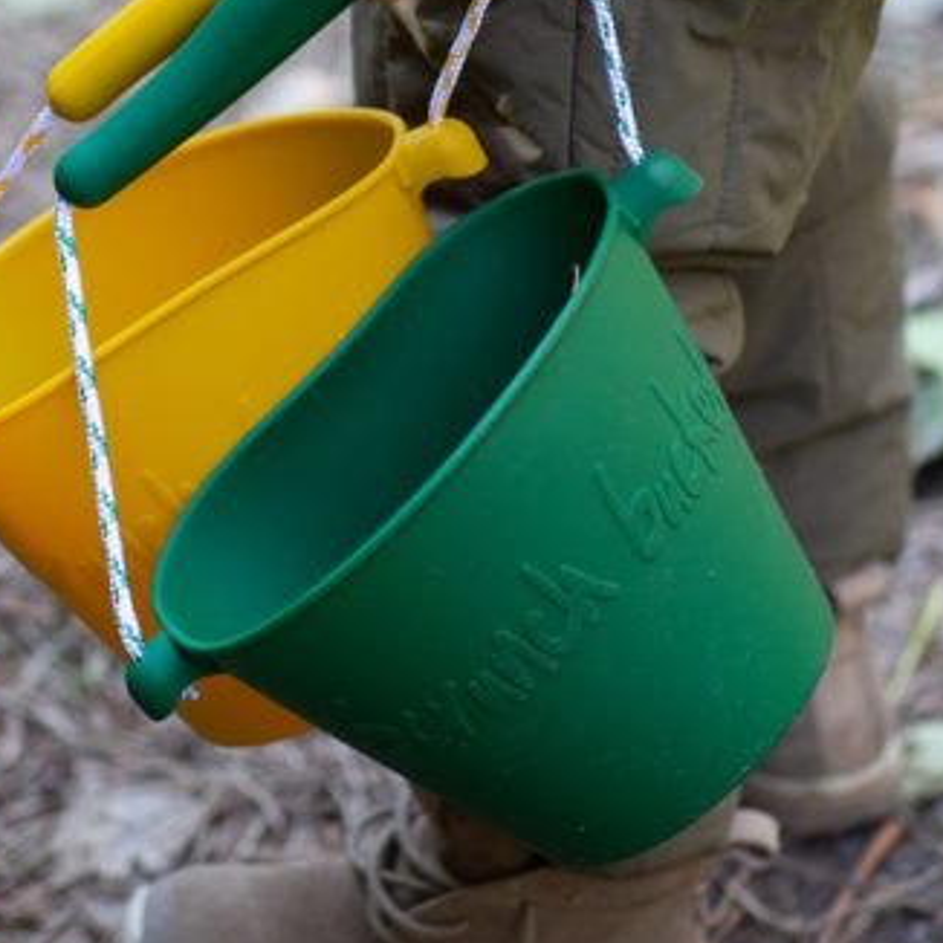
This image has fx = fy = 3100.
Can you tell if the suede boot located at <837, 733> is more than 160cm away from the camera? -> No.
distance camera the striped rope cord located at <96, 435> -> It's about 84.2cm away.
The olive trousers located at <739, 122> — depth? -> Close to 91.3cm.
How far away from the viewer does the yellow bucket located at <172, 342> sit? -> That's 86.7cm.
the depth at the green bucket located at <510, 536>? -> Close to 79.9cm.
